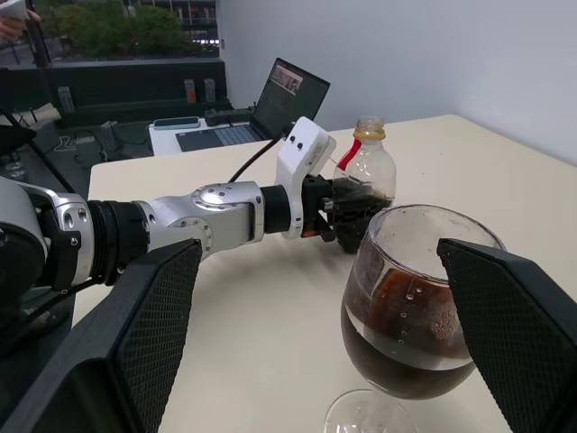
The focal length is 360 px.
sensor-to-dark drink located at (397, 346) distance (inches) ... 6
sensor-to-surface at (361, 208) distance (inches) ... 15
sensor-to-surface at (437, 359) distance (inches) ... 6
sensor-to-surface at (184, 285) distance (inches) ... 4
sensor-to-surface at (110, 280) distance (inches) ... 11
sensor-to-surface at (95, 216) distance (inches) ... 10
